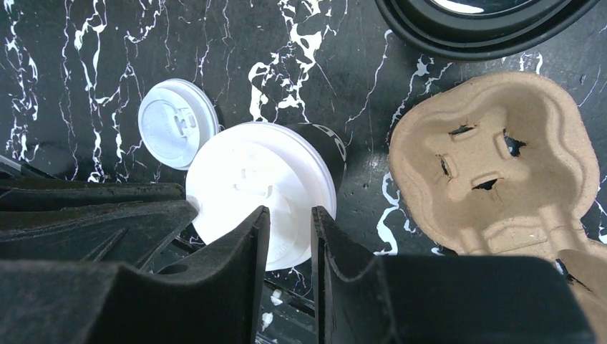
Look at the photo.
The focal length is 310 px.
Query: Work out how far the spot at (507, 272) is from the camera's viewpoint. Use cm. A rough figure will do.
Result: I'd estimate 3 centimetres.
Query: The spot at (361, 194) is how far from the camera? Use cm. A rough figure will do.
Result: The spot at (361, 194) sits about 27 centimetres away.
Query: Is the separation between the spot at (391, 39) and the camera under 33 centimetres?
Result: yes
